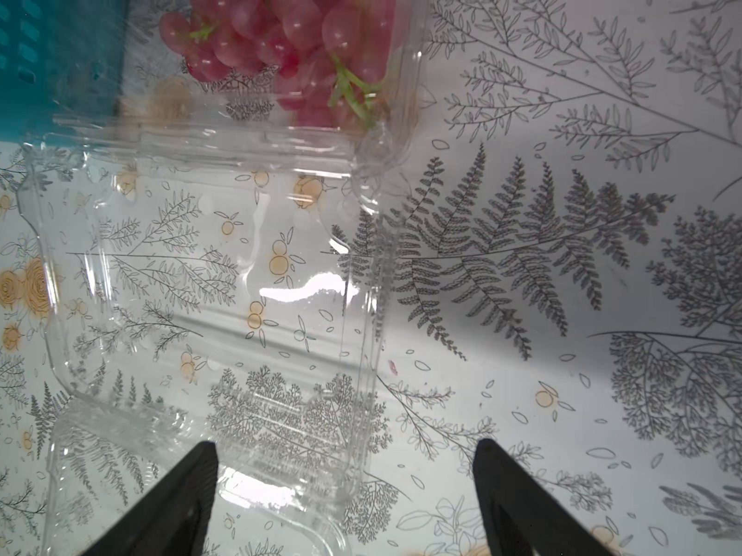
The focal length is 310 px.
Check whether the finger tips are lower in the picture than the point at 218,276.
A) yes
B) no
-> A)
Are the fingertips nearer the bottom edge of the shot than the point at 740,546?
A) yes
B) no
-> B)
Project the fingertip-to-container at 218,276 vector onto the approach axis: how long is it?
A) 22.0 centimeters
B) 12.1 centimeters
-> B)
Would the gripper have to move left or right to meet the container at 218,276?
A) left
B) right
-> A)
